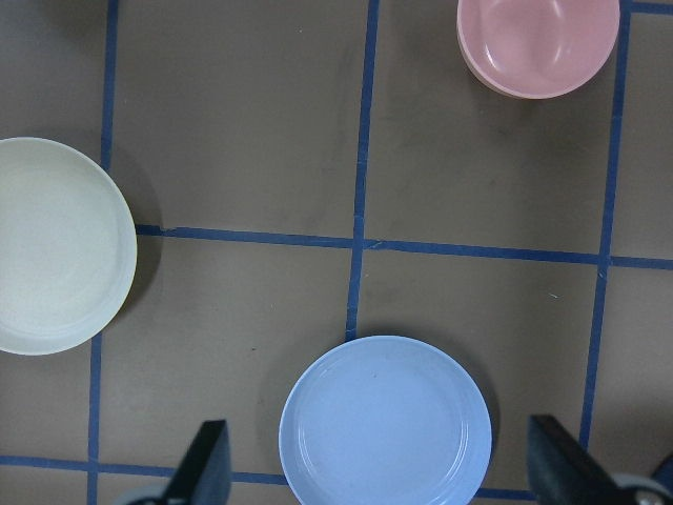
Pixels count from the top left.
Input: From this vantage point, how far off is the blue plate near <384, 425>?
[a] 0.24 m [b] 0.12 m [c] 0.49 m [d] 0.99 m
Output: c
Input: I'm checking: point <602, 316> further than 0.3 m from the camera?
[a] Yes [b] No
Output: a
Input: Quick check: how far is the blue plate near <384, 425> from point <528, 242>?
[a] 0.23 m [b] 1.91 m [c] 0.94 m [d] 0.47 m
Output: a
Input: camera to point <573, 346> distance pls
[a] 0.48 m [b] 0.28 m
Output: a
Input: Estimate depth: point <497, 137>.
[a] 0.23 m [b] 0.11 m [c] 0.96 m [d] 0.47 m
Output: d
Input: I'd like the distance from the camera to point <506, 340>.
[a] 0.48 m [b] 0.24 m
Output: a
